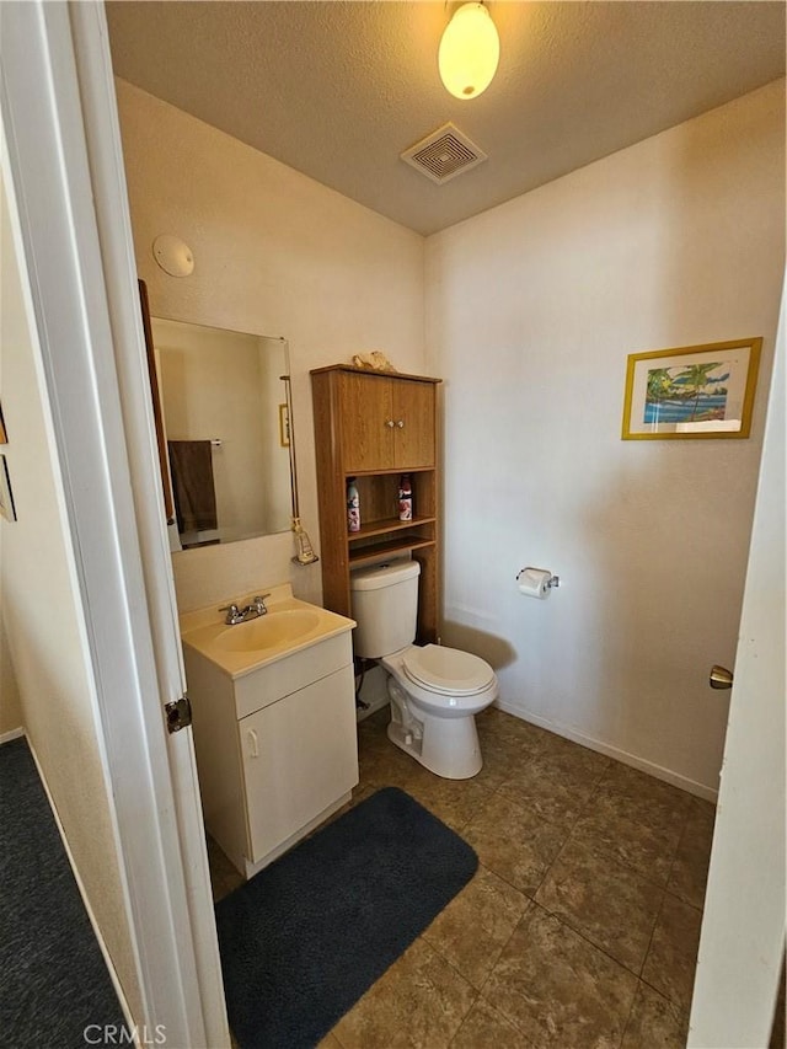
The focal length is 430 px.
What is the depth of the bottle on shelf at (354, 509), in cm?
197.6
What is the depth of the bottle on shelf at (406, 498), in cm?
223.4
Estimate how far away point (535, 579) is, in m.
1.988
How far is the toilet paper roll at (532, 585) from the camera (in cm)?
197.0
